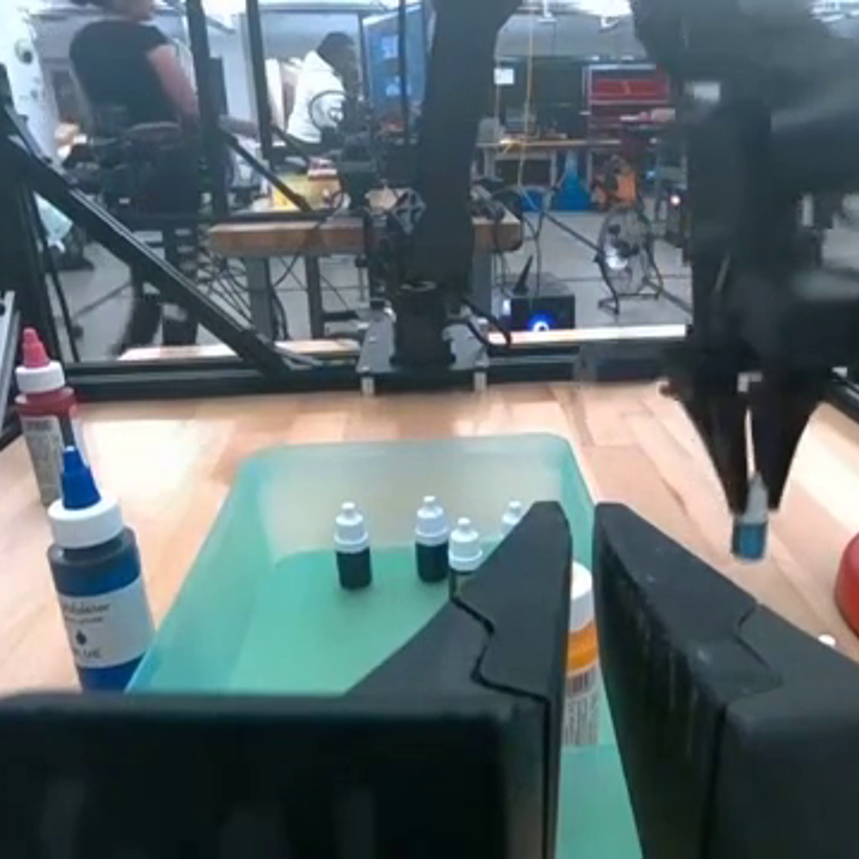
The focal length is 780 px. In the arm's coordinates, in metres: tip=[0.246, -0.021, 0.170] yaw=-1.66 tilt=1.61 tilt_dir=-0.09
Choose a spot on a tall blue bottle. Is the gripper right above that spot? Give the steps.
Tall blue bottle: pixel (91, 557)
Going straight down, the gripper lands: below the image
Gap right in the image ≈ -0.161 m
Gap up in the image ≈ 0.154 m
Image right, in the arm's axes = (cos(yaw), sin(yaw)) = (cos(-1.66), sin(-1.66)) = (-0.089, -0.996)
Image up, in the arm's axes = (-sin(yaw), cos(yaw)) = (0.996, -0.089)
Move = gap right * image right + gap up * image up = -0.161 * (-0.089, -0.996) + 0.154 * (0.996, -0.089) = (0.168, 0.147) m
New position = tip + move = (0.246, -0.021) + (0.168, 0.147) = (0.414, 0.126) m
Distance to move = sqrt(0.168^2 + 0.147^2) = 0.223 m
Lined up (within 0.02 m)? 0.223 >= 0.02, so no
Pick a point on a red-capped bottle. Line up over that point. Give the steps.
Red-capped bottle: pixel (44, 402)
Going straight down, the gripper lands: below the image
Gap right in the image ≈ -0.238 m
Gap up in the image ≈ 0.267 m
Image right, in the arm's axes = (cos(yaw), sin(yaw)) = (cos(-1.66), sin(-1.66)) = (-0.089, -0.996)
Image up, in the arm's axes = (-sin(yaw), cos(yaw)) = (0.996, -0.089)
Move = gap right * image right + gap up * image up = -0.238 * (-0.089, -0.996) + 0.267 * (0.996, -0.089) = (0.287, 0.213) m
New position = tip + move = (0.246, -0.021) + (0.287, 0.213) = (0.533, 0.192) m
Distance to move = sqrt(0.287^2 + 0.213^2) = 0.357 m
Lined up before the move (within 0.02 m)? 0.357 >= 0.02, so no
